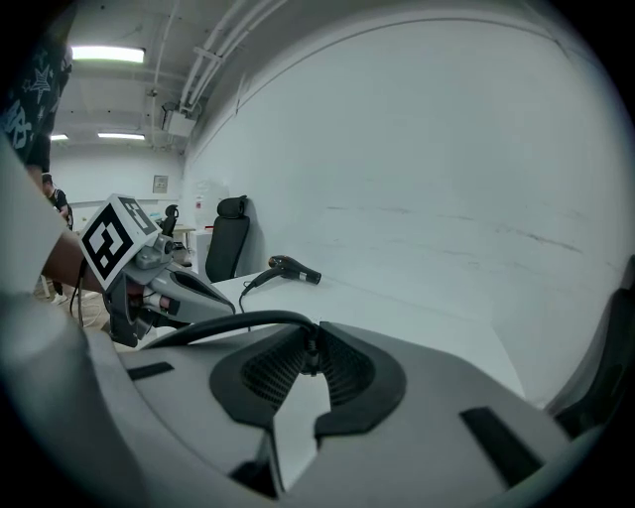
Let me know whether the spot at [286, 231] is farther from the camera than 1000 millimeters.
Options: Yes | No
No
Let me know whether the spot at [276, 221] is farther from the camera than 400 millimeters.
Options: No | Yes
Yes
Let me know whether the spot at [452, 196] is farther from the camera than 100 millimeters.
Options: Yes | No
Yes
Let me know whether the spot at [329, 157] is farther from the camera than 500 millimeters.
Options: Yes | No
Yes
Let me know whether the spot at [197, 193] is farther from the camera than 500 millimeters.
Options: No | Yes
Yes
